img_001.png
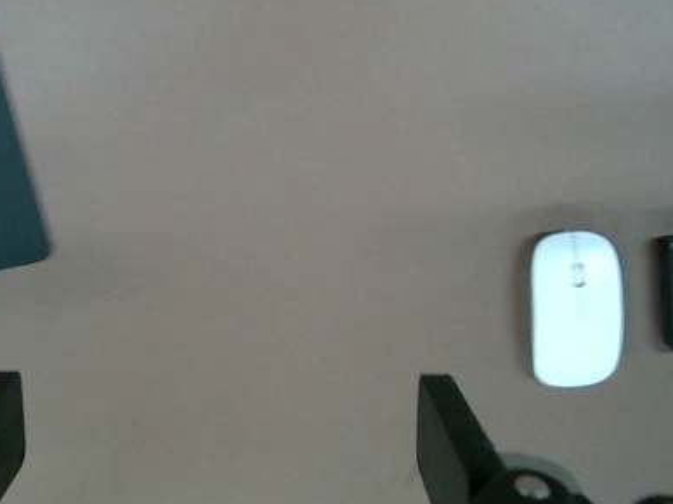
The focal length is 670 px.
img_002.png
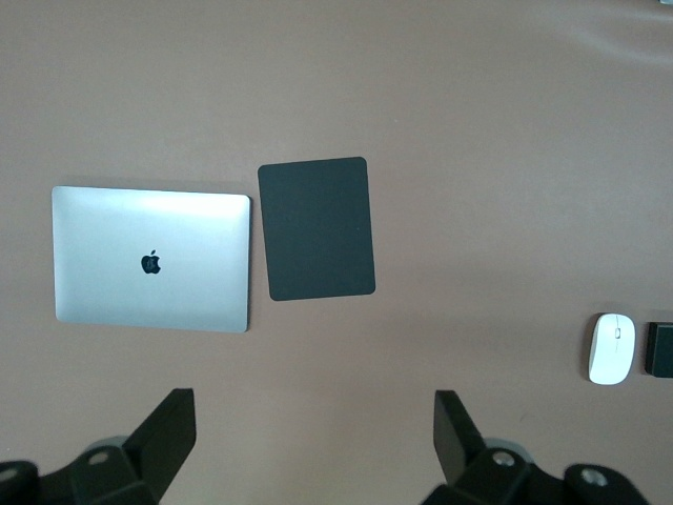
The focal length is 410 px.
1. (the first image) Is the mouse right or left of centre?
Right.
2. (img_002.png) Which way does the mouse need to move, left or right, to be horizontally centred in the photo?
Left.
